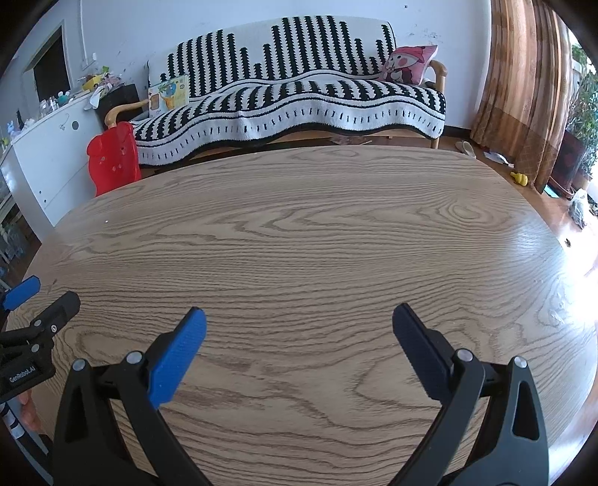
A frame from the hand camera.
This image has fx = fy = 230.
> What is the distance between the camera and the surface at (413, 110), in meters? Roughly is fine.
0.77
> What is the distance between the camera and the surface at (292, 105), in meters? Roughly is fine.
0.77
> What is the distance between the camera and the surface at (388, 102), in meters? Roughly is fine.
0.75
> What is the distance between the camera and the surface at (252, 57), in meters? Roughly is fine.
0.98
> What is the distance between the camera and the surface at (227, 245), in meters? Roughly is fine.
0.25
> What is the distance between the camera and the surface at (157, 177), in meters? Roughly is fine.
0.41
